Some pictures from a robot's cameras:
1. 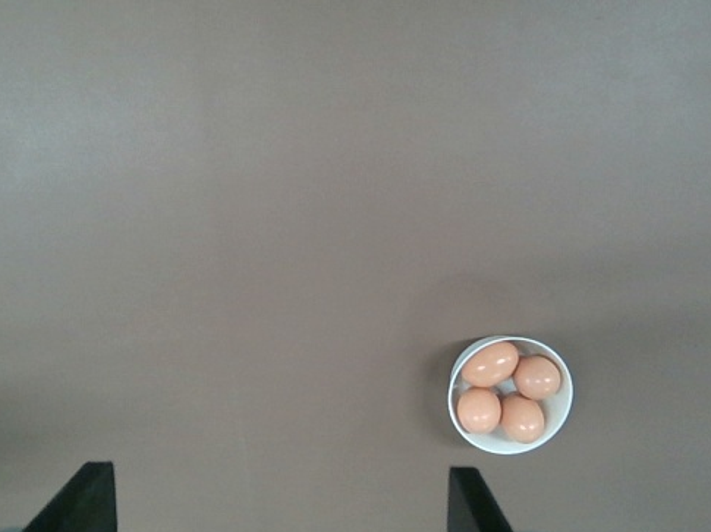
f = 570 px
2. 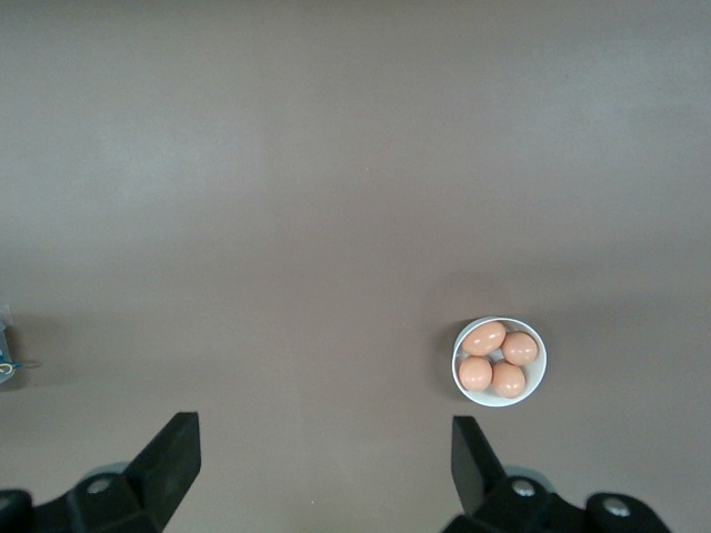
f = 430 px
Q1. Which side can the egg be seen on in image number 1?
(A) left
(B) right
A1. B

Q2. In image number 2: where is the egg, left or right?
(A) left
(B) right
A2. B

